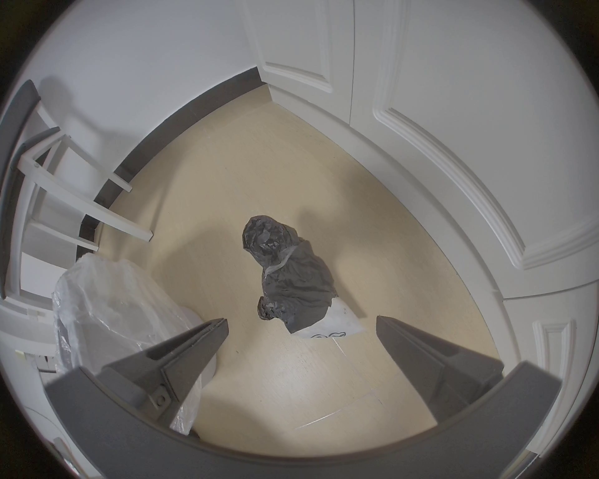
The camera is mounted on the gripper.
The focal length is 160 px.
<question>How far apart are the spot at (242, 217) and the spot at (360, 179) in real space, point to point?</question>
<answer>Approximately 263 millimetres.</answer>
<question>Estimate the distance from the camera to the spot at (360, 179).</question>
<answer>Approximately 321 millimetres.</answer>
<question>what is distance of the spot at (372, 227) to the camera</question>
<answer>Approximately 287 millimetres.</answer>
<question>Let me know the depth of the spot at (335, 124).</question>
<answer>Approximately 306 millimetres.</answer>
